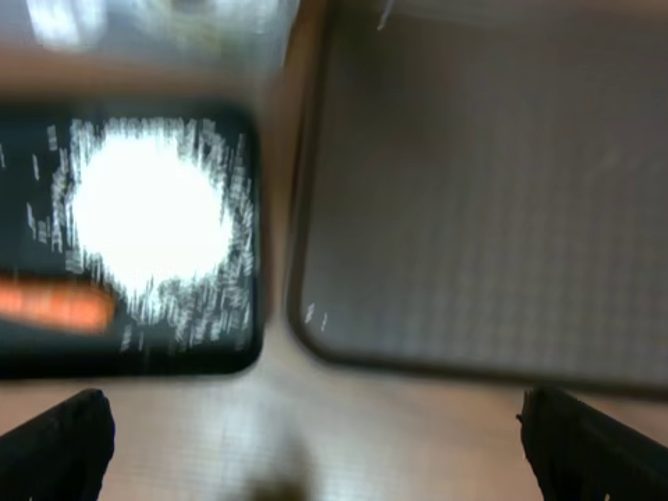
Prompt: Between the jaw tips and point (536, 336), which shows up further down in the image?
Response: the jaw tips

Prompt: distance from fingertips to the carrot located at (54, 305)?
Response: roughly 27.0 centimetres

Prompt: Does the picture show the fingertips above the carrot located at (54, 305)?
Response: no

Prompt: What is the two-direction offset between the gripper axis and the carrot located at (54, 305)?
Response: left: 17.4 centimetres / down: 9.3 centimetres

